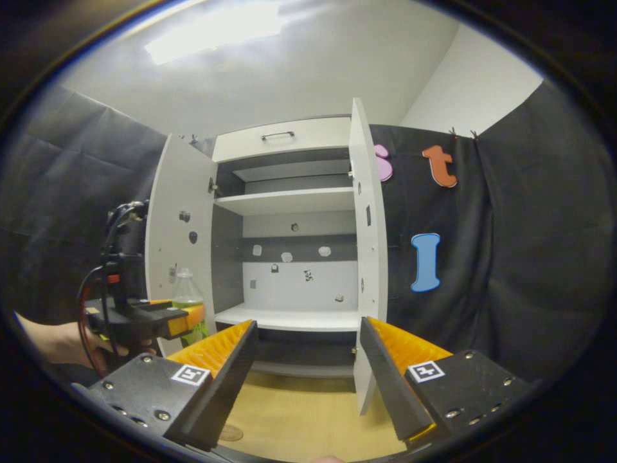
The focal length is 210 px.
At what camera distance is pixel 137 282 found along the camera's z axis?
2.112 feet

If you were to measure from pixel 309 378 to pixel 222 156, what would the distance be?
92.5cm

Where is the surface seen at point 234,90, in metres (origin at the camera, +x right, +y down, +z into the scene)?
(-0.701, -1.545, 1.450)

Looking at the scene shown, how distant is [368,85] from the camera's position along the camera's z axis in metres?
1.524

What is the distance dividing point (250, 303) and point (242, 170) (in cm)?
63.7

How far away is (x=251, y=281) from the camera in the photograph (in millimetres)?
848

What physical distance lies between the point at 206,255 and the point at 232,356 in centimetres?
55.4

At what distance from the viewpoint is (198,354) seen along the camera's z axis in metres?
0.085

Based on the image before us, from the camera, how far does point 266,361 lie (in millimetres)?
642

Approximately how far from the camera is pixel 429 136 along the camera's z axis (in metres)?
0.914

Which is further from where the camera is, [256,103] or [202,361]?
[256,103]

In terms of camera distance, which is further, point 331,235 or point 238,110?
point 238,110

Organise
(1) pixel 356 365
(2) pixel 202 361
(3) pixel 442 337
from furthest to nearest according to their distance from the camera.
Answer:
(3) pixel 442 337 > (1) pixel 356 365 > (2) pixel 202 361

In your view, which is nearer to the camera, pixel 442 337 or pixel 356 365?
pixel 356 365

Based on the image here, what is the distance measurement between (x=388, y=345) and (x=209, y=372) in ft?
0.347

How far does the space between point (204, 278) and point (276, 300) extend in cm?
37.1

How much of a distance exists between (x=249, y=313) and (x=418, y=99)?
2585 mm

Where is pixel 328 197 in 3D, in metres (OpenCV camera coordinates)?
(0.064, -0.123, 0.639)

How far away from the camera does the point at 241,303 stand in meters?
0.804

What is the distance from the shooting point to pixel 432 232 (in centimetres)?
85.7

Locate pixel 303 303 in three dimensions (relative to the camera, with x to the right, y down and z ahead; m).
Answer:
(-0.023, 0.343, 0.815)

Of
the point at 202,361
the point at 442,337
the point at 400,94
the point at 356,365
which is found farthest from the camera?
the point at 400,94

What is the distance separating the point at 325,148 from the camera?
0.606 meters
